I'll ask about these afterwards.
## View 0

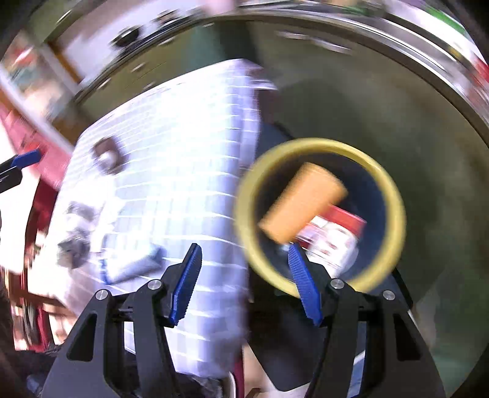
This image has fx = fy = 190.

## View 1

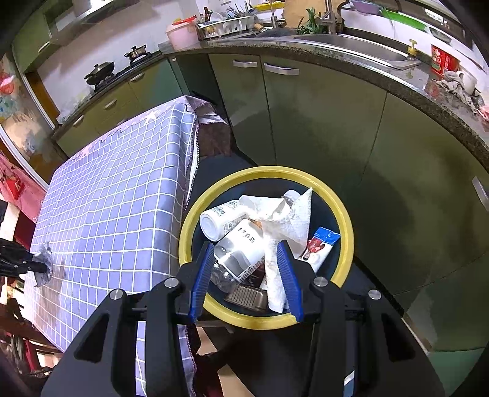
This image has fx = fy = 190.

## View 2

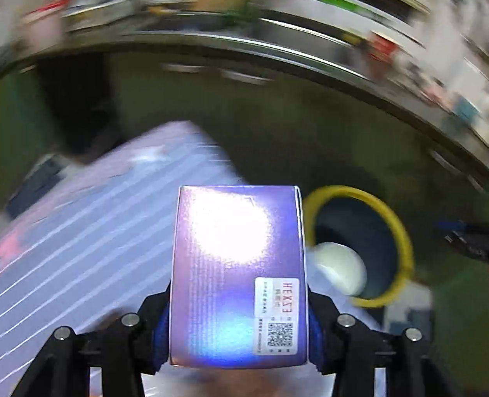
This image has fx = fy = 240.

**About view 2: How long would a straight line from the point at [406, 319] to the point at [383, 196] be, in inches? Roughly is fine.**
It's about 30 inches.

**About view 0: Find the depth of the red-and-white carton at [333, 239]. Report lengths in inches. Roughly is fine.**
The depth is 10 inches.

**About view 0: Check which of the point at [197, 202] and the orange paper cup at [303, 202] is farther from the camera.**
the orange paper cup at [303, 202]

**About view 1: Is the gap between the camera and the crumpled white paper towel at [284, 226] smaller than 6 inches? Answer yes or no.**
No.

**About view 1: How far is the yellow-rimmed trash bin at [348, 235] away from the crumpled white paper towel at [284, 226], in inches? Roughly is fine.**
About 3 inches.

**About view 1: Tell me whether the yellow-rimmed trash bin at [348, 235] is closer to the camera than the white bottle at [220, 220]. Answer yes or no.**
Yes.

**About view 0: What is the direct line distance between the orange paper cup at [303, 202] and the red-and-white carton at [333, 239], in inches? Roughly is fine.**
Straight line: 3 inches.

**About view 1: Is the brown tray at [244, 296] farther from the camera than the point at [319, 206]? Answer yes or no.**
No.

